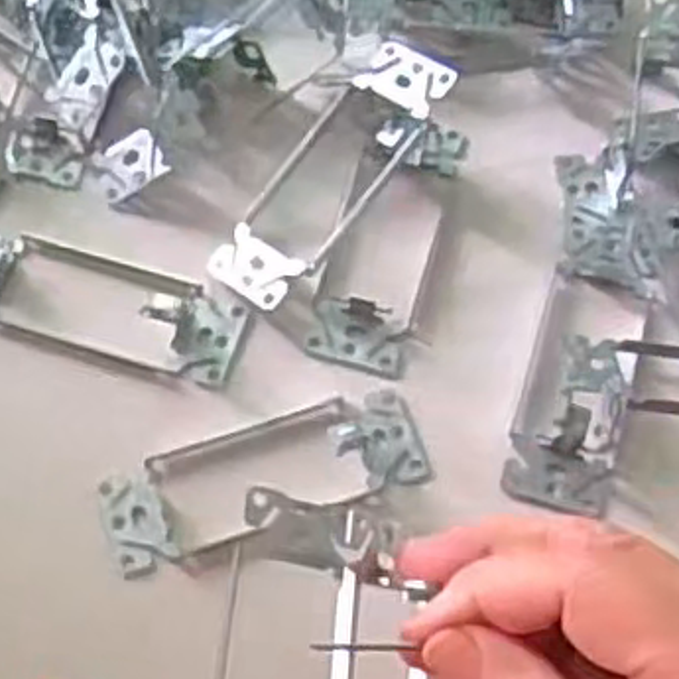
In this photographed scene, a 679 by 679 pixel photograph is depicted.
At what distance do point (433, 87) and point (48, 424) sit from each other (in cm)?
17.7

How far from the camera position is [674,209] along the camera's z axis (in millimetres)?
431

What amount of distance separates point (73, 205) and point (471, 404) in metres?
0.161

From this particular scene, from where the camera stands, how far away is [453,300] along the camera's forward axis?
428 millimetres

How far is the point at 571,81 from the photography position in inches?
18.59

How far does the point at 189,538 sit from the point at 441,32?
214 millimetres

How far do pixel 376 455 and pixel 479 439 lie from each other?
0.113 feet

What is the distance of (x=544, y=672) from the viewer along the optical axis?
0.968 ft

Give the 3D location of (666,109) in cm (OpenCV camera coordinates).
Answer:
(12.1, -8.6, 46.0)

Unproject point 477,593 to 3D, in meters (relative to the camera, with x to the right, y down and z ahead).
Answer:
(0.034, 0.063, 0.301)

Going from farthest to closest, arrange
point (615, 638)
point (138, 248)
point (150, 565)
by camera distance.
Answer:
point (138, 248) > point (150, 565) > point (615, 638)

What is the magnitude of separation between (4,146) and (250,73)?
0.098m

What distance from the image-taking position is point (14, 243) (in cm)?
43.0

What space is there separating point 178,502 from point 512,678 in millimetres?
135

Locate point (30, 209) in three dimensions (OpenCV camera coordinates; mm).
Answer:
(-113, -48, 438)

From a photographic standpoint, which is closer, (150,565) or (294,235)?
(150,565)

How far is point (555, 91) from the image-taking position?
47.0 cm

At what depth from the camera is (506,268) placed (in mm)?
434

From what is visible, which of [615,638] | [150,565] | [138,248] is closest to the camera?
[615,638]

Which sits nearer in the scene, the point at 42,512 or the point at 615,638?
the point at 615,638

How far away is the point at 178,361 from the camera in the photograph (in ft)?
1.354

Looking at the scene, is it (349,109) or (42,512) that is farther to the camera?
(349,109)

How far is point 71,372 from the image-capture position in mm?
413
